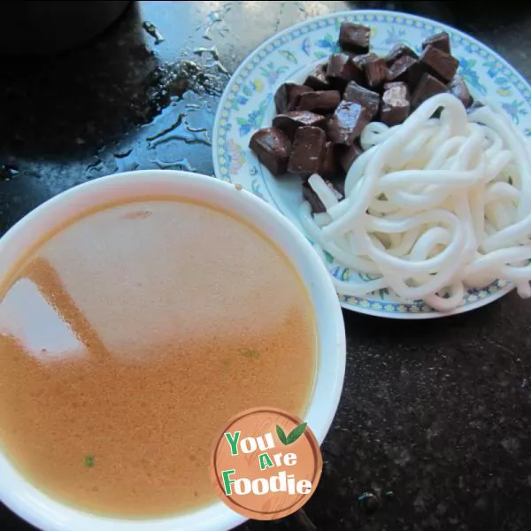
Now find how far the blue floral rim plate @ (295, 66) is from point (50, 112). Give it in millimeters. Tell me briefly.
Best guess: 160 mm.

Of point (465, 380) and the blue floral rim plate @ (295, 66), which lies nearer to the camera? Answer in a sentence.
Point (465, 380) sits closer.

Determine whether point (416, 57) or point (156, 220) is closer to the camera. Tell me briefly.
Point (156, 220), it seems.

Compute the depth of point (50, 112) in camera coordinates. Give it in millimeters. Tell me briefly.
About 585 mm.

How much is the distance from point (156, 220) to point (416, 57), in millimeters? Tell me briefly.
Just about 228 mm.

